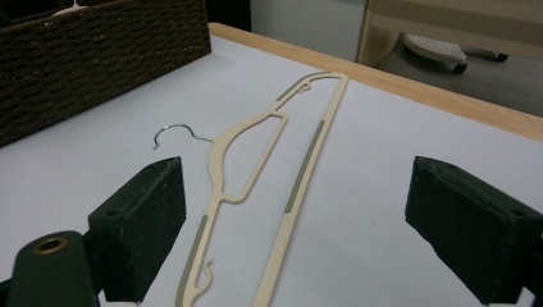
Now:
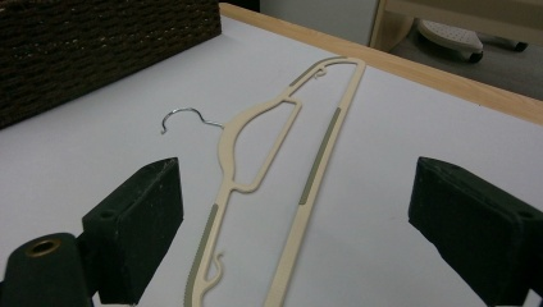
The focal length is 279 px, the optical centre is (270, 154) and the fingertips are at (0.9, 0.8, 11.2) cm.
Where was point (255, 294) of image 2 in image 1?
[243, 299]
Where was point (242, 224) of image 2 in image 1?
[231, 233]
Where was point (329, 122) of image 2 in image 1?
[314, 134]
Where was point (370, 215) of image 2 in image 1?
[354, 221]
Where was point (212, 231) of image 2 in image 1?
[202, 241]
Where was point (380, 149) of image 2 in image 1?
[363, 158]
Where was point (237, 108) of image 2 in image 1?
[226, 123]
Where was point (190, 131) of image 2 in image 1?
[181, 145]
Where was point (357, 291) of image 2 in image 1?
[343, 292]
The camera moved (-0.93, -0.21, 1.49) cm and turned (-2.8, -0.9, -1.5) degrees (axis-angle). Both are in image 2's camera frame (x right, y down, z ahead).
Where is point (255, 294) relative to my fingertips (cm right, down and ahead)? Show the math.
In image 1: (243, 299)
Lens distortion: small
Corrected for the turn = (243, 299) rotated by (2.8, 0.9, 1.5) degrees = (244, 281)
Parallax in y = 281 - 294 = -13 px
Pixels from centre = 281 - 154 = 127 px
Depth = (focal length · move down - pixels from centre · move ahead) / parallax = (279 · (-0.21) - 127 · 1.49) / (-13) = (-58.59 - 189.23) / (-13) = -247.82 / (-13) = 19.1 cm
Right of the camera = (x - centre x) · depth / focal length = (255 - 270) · 19.1 / 279 = -1.0 cm
Down from the camera = (y - centre y) · depth / focal length = (294 - 154) · 19.1 / 279 = 9.6 cm
From the fingertips = (right, down, depth) - fingertips = (-1.0, 9.6, 19.1) - (0.9, 0.8, 11.2) = (-1.9, 8.8, 7.9) cm
Would closing now pinch that exact spot? no
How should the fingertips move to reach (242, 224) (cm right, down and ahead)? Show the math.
In image 1: (231, 233)
Lens distortion: small
Corrected for the turn = (231, 233) rotated by (2.8, 0.9, 1.5) degrees = (234, 217)
Parallax in x = 234 - 242 = -8 px, too small to triangulate
Depth ≈ 24.0 cm
Right of the camera = (x - centre x) · depth / focal length = (242 - 270) · 24.0 / 279 = -2.4 cm
Down from the camera = (y - centre y) · depth / focal length = (224 - 154) · 24.0 / 279 = 6.0 cm
From the fingertips = (right, down, depth) - fingertips = (-2.4, 6.0, 24.0) - (0.9, 0.8, 11.2) = (-3.3, 5.2, 12.8) cm
Would closing now pinch that exact spot? no
